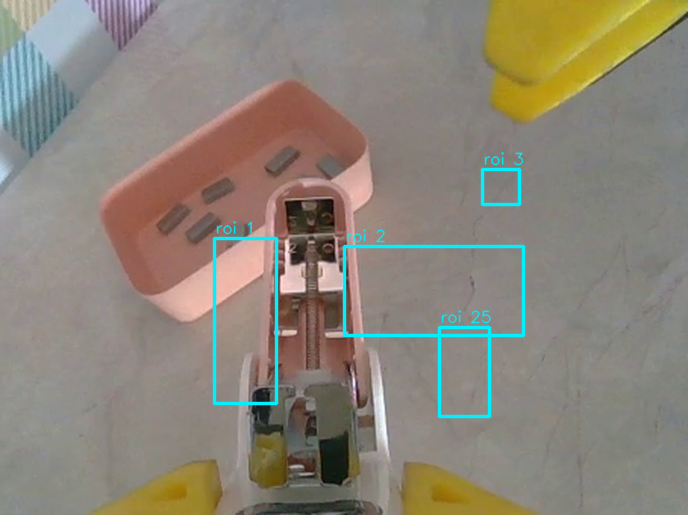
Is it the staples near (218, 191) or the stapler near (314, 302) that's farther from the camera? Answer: the staples
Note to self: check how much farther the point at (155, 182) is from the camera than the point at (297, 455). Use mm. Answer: about 369 millimeters
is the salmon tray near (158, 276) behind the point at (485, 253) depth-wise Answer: yep
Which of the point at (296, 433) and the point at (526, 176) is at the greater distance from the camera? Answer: the point at (526, 176)
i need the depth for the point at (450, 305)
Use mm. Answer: about 352 millimeters
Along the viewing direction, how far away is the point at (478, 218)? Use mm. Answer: about 385 millimeters
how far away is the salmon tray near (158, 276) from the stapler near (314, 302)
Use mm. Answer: about 321 millimeters
